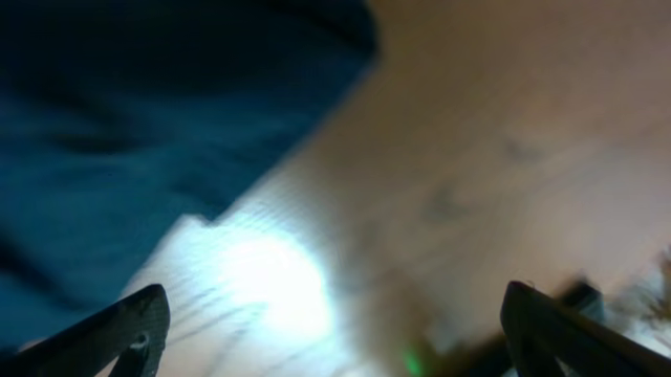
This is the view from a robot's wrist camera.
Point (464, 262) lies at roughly 293 mm from the camera.
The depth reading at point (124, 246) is 195 mm.
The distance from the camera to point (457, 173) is 261 mm.
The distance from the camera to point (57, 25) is 157 mm.
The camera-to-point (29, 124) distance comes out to 164 mm.
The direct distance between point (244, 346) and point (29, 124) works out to 186 mm.
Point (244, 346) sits 244 mm from the camera.
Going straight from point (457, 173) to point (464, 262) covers 84 mm.
